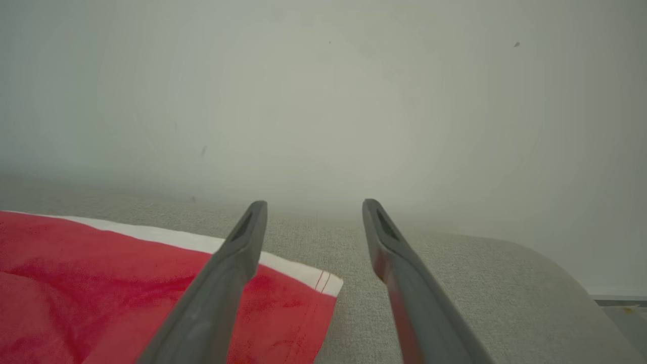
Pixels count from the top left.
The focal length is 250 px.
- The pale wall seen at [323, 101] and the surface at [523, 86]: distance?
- ~24.5cm
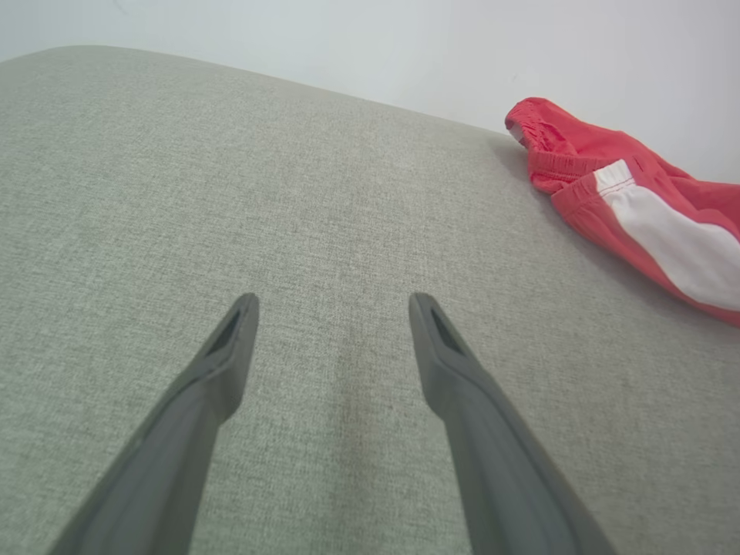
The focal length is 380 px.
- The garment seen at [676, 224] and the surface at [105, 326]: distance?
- ~27.9cm
